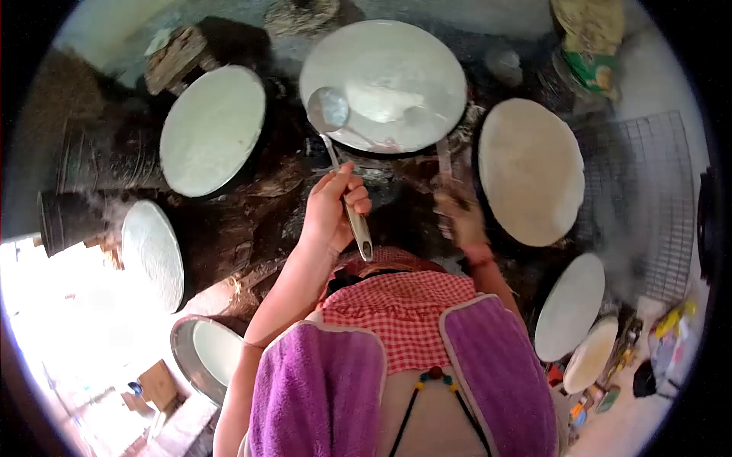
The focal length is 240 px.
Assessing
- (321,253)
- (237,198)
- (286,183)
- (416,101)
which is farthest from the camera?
(237,198)

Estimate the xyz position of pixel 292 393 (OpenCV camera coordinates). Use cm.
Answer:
(-5.2, 13.1, 14.4)

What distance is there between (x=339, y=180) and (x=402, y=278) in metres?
0.18

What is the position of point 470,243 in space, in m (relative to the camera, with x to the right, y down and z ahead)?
(0.206, 0.031, 0.398)

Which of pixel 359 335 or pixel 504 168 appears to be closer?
pixel 359 335

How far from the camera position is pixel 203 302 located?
4.730 ft

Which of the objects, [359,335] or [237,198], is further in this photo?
[237,198]

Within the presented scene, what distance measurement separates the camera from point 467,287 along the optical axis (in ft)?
1.04

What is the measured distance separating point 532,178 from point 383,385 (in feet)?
1.78

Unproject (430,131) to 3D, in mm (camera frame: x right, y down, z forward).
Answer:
(152, -200, 449)

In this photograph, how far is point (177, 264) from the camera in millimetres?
516

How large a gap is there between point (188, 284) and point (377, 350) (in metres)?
0.68

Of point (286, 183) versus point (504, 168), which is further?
point (286, 183)

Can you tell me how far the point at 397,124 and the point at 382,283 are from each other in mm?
318

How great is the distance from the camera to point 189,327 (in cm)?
78.0

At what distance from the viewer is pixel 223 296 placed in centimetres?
139.8

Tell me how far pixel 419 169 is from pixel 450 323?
798 mm

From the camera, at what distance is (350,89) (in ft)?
1.45

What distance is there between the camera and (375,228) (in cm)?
123.6

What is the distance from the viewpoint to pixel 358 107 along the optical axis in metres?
0.45

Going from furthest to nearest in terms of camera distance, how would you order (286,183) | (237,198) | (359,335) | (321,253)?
(237,198)
(286,183)
(321,253)
(359,335)

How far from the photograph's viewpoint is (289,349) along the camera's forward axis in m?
0.19

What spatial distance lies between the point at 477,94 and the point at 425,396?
59.87 inches
